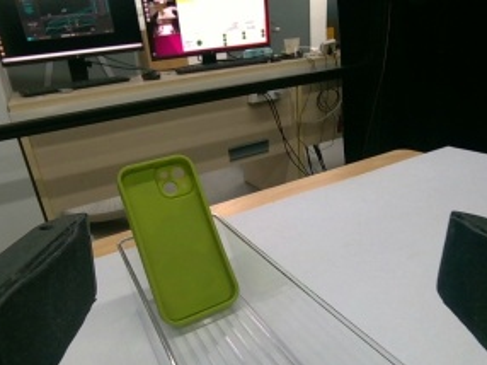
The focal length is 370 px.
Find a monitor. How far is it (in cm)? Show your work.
Position in the image: (196, 28)
Edge pixels: (147, 32), (268, 32)
Apparent size = 268 − 147 = 121 px
Real size ≈ 59.3 cm
Distance = focal length × real size / apparent size = 370 × 59.3 / 121 = 181.3 cm
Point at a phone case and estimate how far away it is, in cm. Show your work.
Position in the image: (193, 282)
Edge pixels: (152, 161), (204, 316)
Apparent size = √((204 − 152)² + (316 − 161)²) = 163 px
Real size ≈ 15.4 cm
Distance = focal length × real size / apparent size = 370 × 15.4 / 163 = 35.0 cm
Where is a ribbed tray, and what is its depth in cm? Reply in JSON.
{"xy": [276, 353], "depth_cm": 29.1}
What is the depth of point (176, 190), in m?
0.36
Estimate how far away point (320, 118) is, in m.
1.79
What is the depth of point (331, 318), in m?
0.22
